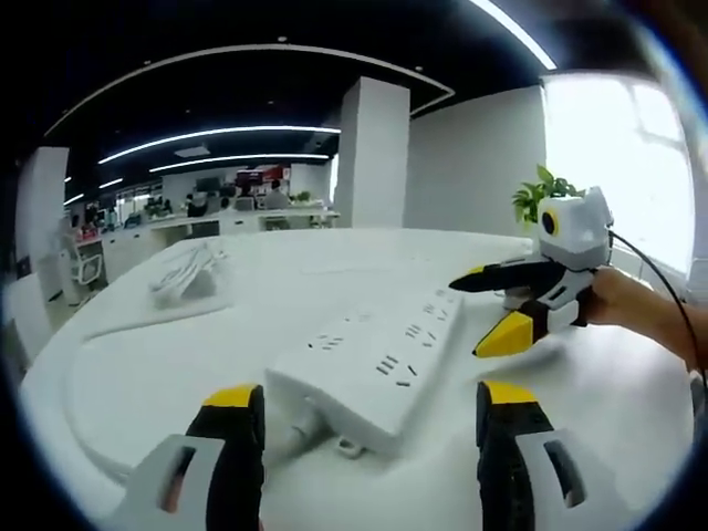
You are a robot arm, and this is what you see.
> Which has the larger distance to the camera, the spot at (326,160) or the spot at (435,201)?
spot at (326,160)
> Please give distance of the spot at (193,355) from the spot at (238,120). (Unit: m) Number only.
5.09
> Give me the range from the camera to the spot at (258,138). (Unit: m) Number only.
4.13
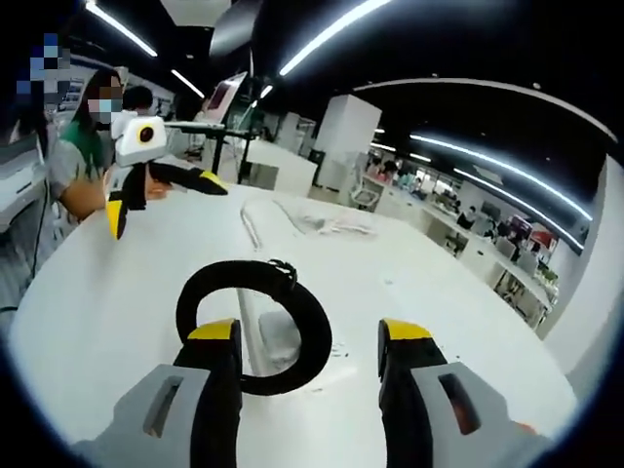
> Which has the larger distance to the camera, the spot at (389,201) or the spot at (453,348)?
spot at (389,201)
> Please give distance of the spot at (228,88) from the spot at (346,292). (Unit: m) Number only.
0.92
> Give me the range from the camera to the spot at (173,222). (Unit: m) Number only.
0.33
